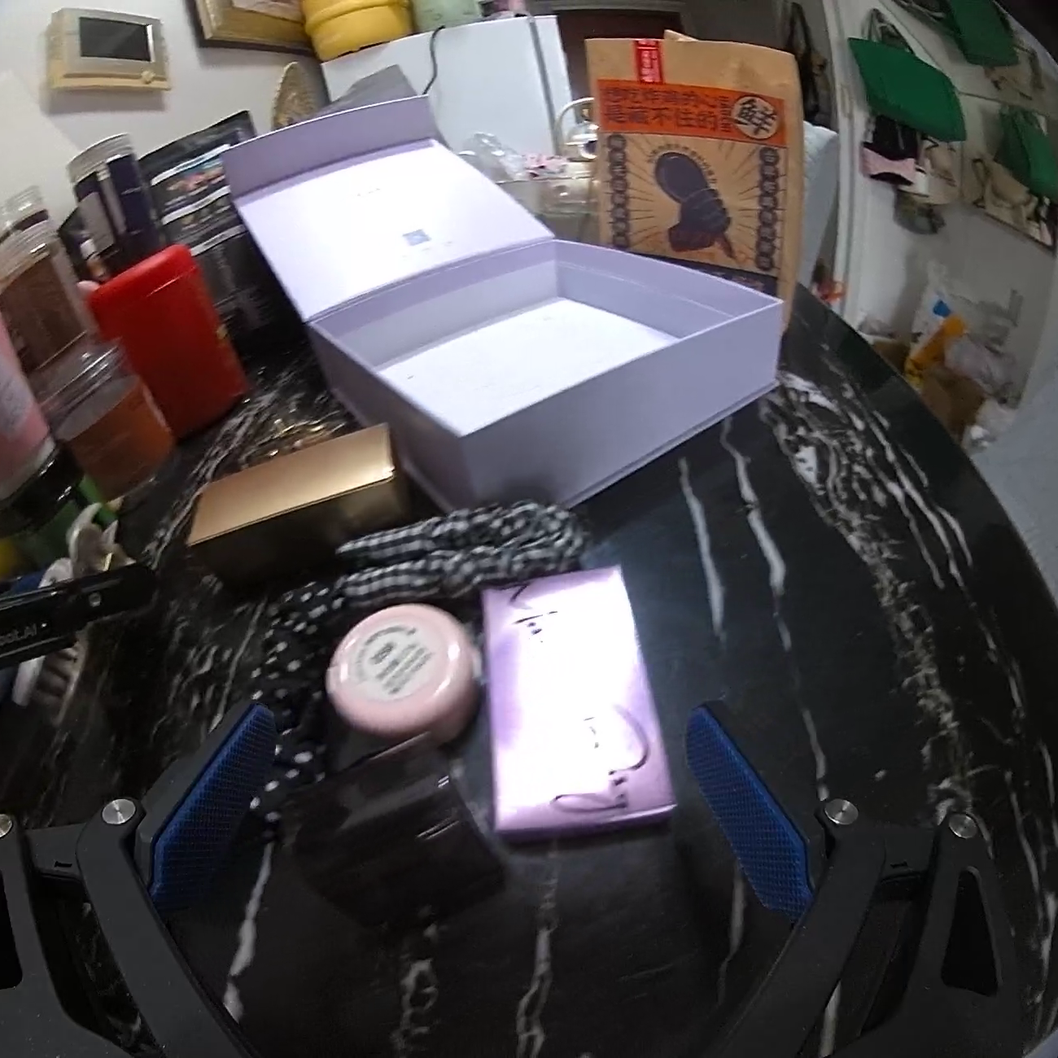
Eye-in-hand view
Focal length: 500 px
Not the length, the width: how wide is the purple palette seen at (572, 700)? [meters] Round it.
roughly 0.05 meters
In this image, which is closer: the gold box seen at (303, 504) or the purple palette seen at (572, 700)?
That's the purple palette.
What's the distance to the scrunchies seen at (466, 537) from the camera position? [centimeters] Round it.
18 centimeters, roughly.
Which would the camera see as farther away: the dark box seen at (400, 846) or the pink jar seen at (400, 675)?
The pink jar, I'd say.
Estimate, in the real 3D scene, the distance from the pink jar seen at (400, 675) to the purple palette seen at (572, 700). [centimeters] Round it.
~5 centimeters
